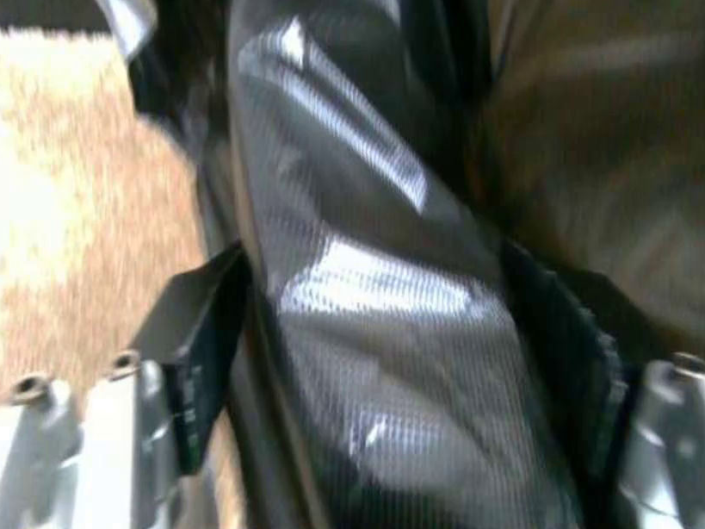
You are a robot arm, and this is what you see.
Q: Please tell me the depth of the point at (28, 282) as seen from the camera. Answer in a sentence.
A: I'd estimate 11.1 inches.
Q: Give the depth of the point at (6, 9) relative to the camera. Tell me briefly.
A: Close to 11.9 inches.
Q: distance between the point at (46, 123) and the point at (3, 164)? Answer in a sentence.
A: It's about 1.4 inches.
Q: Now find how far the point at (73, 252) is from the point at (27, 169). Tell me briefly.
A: Around 2.3 inches.
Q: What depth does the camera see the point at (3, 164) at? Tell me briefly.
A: 11.4 inches or so.
